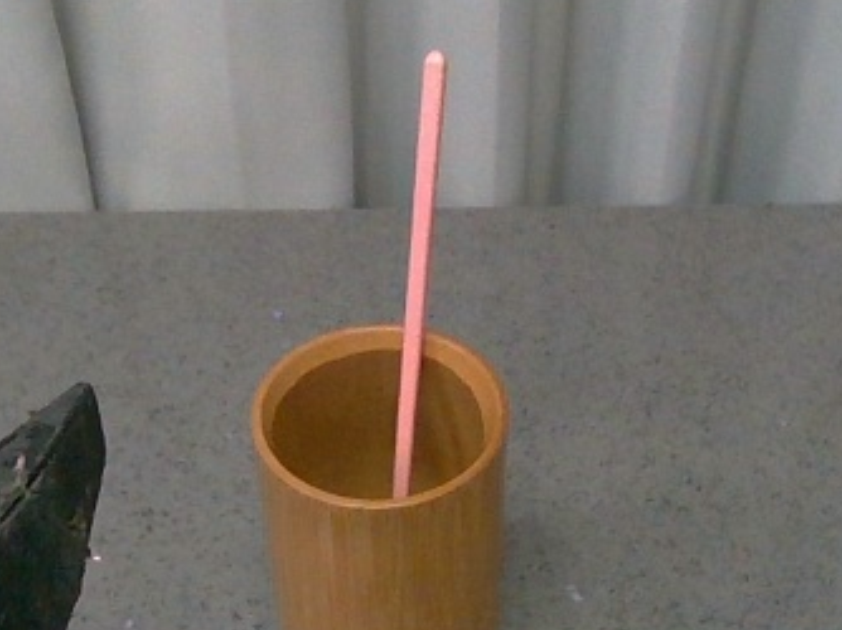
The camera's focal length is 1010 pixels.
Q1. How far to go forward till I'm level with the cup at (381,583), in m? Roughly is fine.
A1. 0.12 m in the pointing direction.

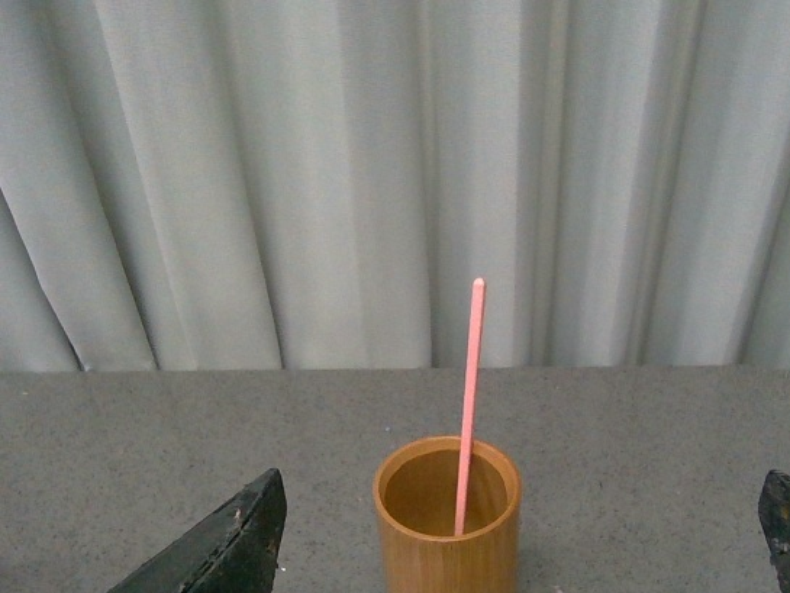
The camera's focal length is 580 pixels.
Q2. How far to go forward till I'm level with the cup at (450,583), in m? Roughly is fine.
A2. 0.12 m in the pointing direction.

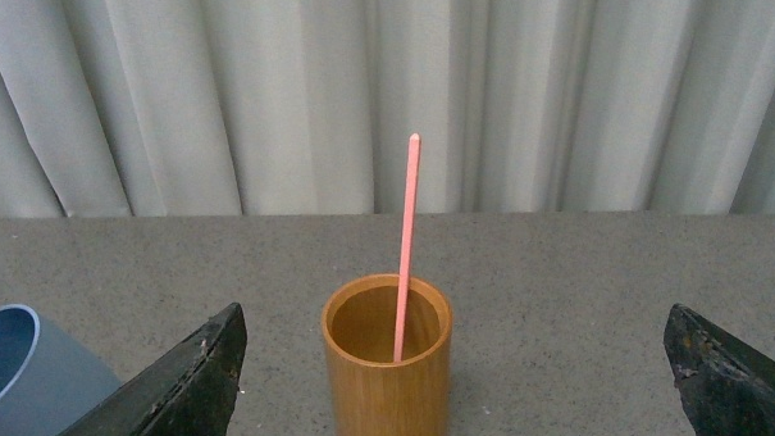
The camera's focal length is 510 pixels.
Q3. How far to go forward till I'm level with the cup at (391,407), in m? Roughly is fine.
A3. 0.12 m in the pointing direction.

